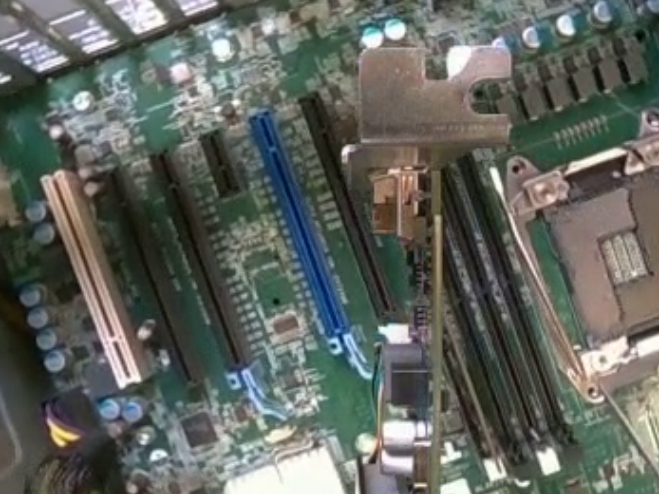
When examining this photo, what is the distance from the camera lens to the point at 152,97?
0.299 meters

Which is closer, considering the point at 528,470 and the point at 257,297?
the point at 528,470

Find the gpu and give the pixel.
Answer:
[433, 299]

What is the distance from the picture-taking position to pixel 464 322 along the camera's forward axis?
289 mm

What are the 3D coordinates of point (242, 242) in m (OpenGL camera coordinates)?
(-0.034, 0.002, -0.297)

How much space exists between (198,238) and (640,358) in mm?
178

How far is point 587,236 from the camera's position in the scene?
290 millimetres

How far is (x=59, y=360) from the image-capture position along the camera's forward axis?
29.0 centimetres

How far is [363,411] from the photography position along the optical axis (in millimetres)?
294

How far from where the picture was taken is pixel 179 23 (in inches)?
11.60

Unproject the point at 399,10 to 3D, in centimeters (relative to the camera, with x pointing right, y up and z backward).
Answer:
(2.7, 9.1, -29.7)

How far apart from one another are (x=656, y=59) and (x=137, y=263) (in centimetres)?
21.7

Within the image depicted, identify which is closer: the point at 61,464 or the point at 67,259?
the point at 61,464

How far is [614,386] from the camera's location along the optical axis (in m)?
0.284

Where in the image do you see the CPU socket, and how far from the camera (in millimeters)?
(623, 247), 292 millimeters

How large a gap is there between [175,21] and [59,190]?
7.8 cm

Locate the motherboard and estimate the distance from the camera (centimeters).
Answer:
(190,413), 29.6 centimeters

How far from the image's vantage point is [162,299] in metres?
0.289

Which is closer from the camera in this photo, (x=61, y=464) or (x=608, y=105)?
(x=61, y=464)

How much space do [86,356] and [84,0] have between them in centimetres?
13.3
